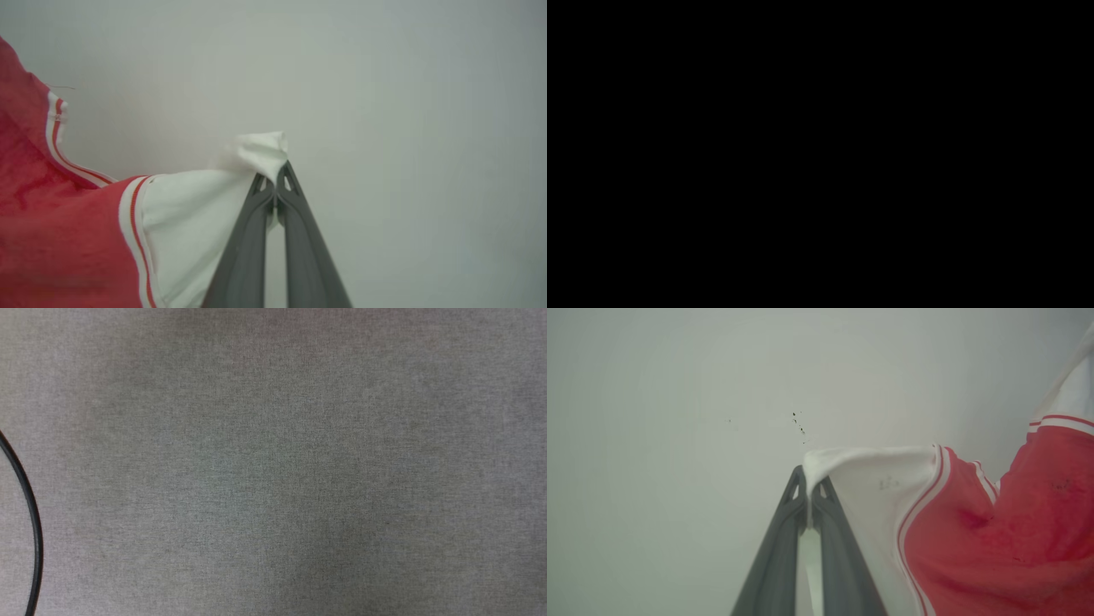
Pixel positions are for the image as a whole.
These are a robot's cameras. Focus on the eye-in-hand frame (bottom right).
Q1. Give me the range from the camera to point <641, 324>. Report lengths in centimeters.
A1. 36.0 cm.

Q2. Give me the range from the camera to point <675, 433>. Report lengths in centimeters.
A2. 38.7 cm.

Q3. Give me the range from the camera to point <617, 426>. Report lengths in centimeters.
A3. 36.2 cm.

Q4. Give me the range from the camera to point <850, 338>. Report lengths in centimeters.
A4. 48.8 cm.

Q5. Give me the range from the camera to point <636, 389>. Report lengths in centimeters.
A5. 36.4 cm.

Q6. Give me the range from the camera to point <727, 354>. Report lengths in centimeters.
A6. 40.8 cm.

